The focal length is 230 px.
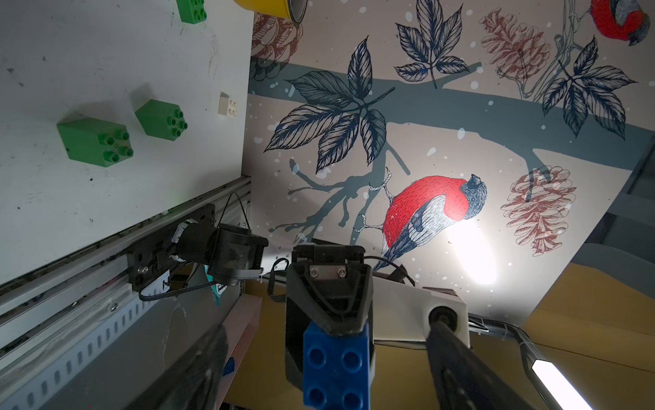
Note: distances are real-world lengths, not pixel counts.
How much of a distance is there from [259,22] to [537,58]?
0.66 meters

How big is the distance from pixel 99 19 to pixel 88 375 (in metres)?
0.38

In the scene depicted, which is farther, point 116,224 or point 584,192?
point 584,192

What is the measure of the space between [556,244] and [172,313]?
934 mm

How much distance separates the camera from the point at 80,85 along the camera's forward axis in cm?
22.0

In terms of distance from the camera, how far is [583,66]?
1.665 ft

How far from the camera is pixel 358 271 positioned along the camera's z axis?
0.17m

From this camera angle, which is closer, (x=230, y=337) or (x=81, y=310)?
(x=81, y=310)

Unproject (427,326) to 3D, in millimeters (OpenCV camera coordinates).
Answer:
(79, 92, 180)

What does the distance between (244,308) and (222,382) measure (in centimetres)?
18.2

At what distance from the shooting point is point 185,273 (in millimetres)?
447

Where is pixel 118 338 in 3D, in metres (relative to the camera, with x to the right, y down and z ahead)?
(-0.288, 0.180, 0.318)

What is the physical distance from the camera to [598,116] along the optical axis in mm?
522

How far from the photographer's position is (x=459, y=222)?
2.111 ft

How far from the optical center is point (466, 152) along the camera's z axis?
584 mm

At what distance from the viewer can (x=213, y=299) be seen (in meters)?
0.54

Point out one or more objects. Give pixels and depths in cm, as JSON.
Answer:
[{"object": "brick", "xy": [336, 365], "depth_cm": 10.7}]
